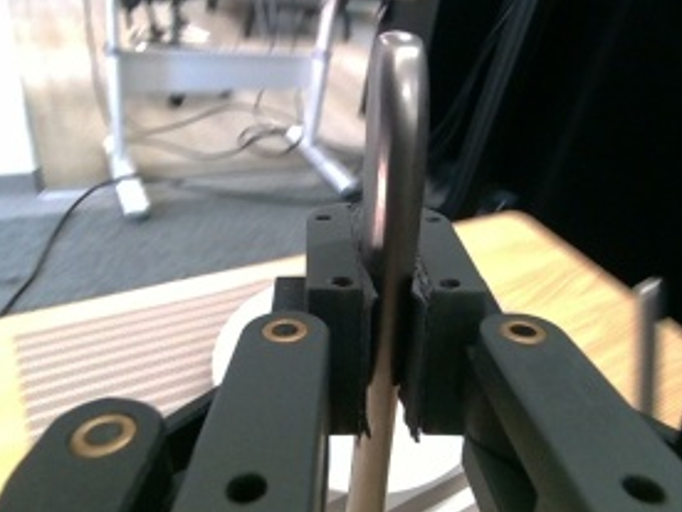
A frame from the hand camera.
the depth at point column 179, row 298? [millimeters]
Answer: 495 millimeters.
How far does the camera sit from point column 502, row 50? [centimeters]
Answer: 155.5 centimeters.
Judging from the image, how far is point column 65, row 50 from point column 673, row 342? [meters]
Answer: 1.766 meters.
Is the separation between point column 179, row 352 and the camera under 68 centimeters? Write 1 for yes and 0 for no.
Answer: 1
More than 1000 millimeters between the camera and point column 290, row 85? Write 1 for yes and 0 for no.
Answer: 1
